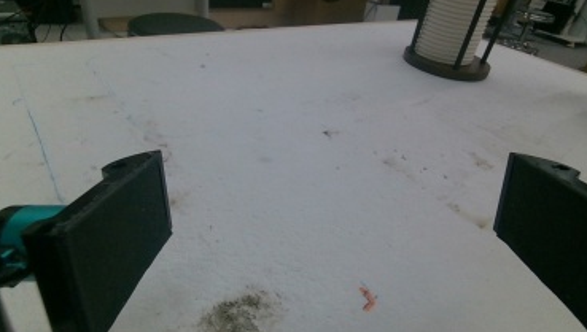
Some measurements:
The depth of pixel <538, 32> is 145 in.
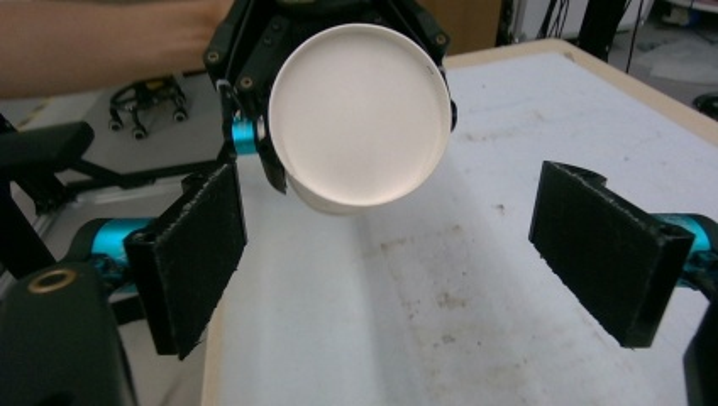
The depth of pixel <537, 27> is 74 in.
